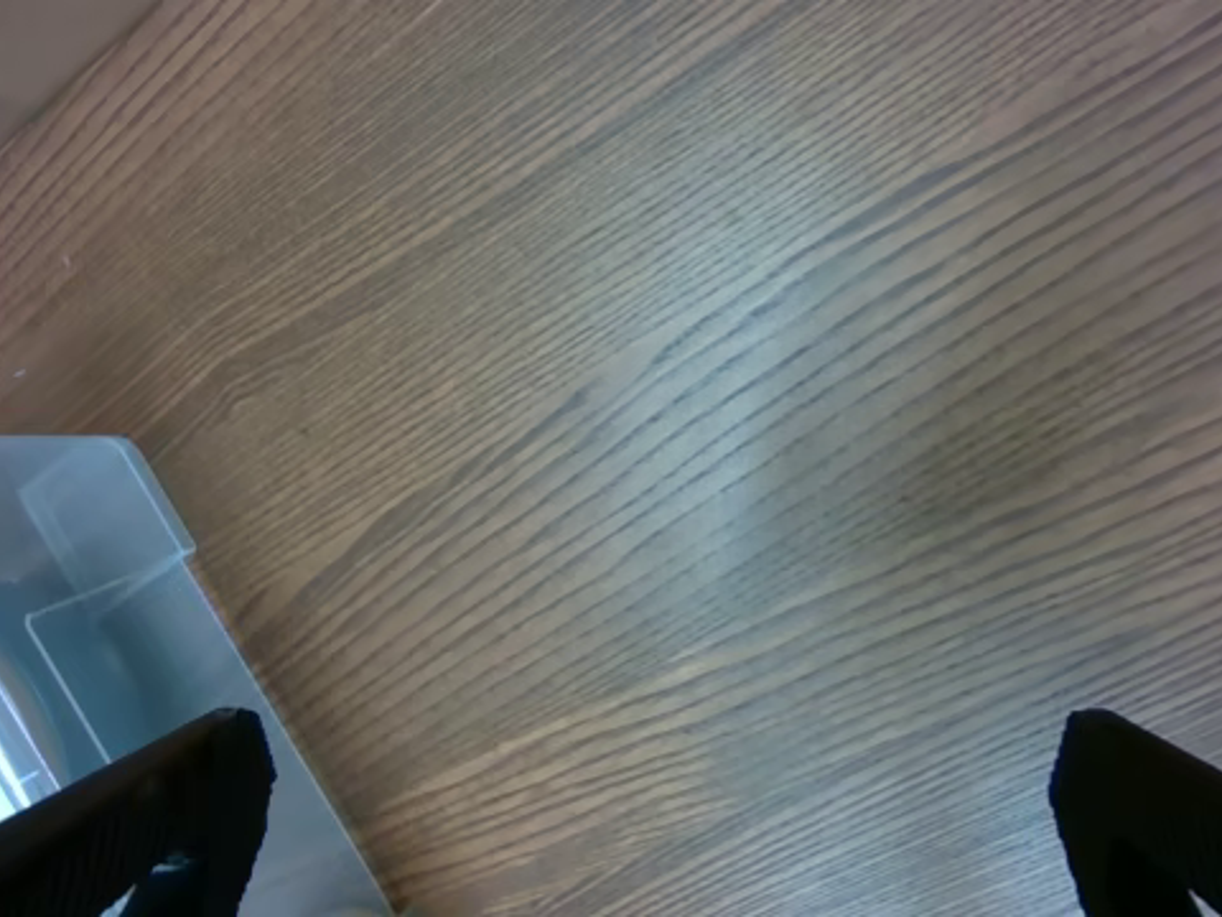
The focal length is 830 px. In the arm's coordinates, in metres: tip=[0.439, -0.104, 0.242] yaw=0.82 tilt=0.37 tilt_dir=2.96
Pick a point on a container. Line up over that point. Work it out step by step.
Container: pixel (14, 536)
Where the gripper would land: (775, 469)
Gap right in the image ≈ -0.302 m
Gap up in the image ≈ -0.029 m
Image right, in the arm's axes = (cos(yaw), sin(yaw)) = (cos(0.82), sin(0.82)) = (0.682, 0.731)
Image up, in the arm's axes = (-sin(yaw), cos(yaw)) = (-0.731, 0.682)
Move = gap right × image right + gap up × image up = -0.302 × (0.682, 0.731) + (-0.029) × (-0.731, 0.682) = (-0.185, -0.241) m
Target = tip + move = (0.439, -0.104) + (-0.185, -0.241) = (0.254, -0.345) m
Length of the move = √((-0.185)² + (-0.241)²) = 0.304 m
Lined up already (within 0.02 m)? 0.304 ≥ 0.02, so no
